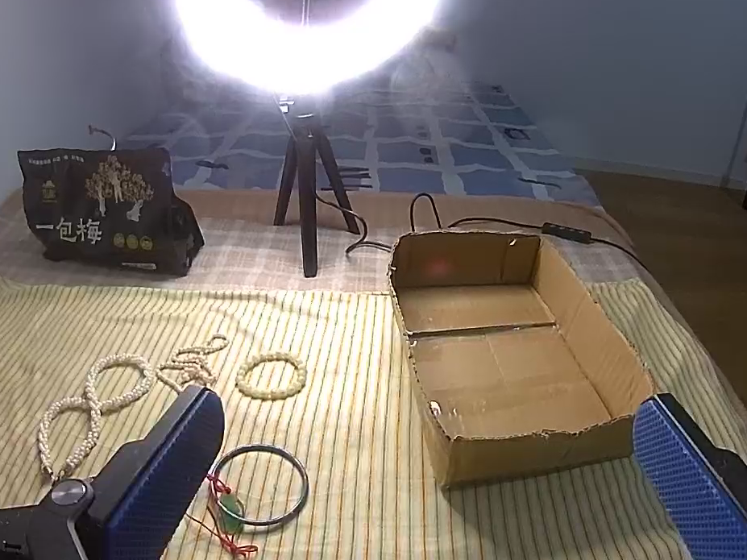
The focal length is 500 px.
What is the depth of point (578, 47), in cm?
172.2
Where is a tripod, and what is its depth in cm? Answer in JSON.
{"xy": [306, 145], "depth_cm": 53.4}
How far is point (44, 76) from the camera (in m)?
0.66
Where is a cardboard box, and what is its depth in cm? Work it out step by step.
Location: (525, 381)
Endpoints: (411, 365), (614, 327)
Span in the image = √((614 - 411)² + (365 - 327)²) = 207 px
Real span ≈ 18.0 cm
Depth = focal length × real span / span in the image = 500 × 18.0 / 207 = 43.5 cm
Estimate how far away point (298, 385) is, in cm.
39.6
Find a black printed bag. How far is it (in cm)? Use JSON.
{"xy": [96, 206], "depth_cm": 48.3}
